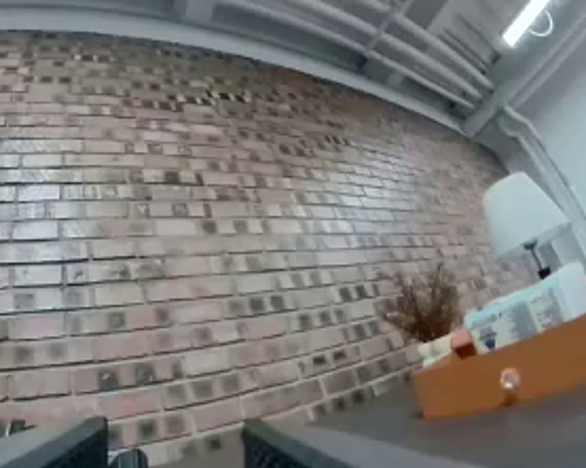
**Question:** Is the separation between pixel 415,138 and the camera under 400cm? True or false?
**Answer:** True.

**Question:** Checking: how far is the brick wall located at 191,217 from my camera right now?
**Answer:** 79.8cm.

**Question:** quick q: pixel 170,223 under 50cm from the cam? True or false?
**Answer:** False.

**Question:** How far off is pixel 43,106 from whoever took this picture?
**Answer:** 72.9cm.

